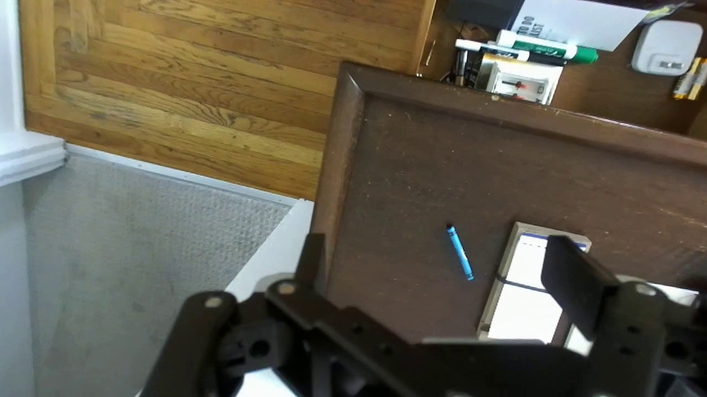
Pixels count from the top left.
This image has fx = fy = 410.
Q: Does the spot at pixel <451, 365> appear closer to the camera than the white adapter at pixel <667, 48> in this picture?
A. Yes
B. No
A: A
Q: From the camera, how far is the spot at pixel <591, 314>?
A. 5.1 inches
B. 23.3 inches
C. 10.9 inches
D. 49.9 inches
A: A
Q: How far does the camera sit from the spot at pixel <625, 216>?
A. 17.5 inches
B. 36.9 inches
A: A
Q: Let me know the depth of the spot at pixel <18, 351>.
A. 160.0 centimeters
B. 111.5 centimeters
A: A
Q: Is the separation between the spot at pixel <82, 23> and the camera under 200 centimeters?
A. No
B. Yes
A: B
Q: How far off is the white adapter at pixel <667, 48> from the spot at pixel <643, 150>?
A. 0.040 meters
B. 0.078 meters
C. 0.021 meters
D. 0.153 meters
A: D
